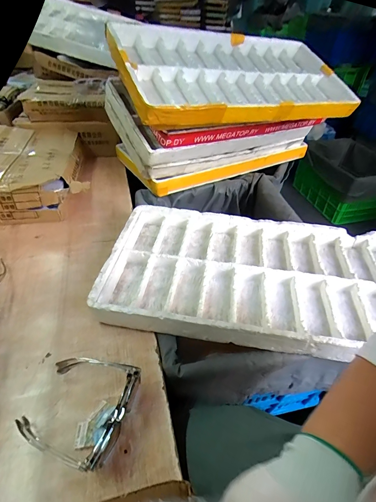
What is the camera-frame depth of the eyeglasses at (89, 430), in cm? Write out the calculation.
Opposite edges: (126, 364), (70, 467)
Physical size across the line of sight ≈ 18.6 cm
Size in pixels = √((126 − 70)² + (467 − 364)²) = 117 px
Focal length ≈ 280 px
Depth = focal length × physical size ÷ size in pixels = 280 × 18.6 ÷ 117 = 44.5 cm
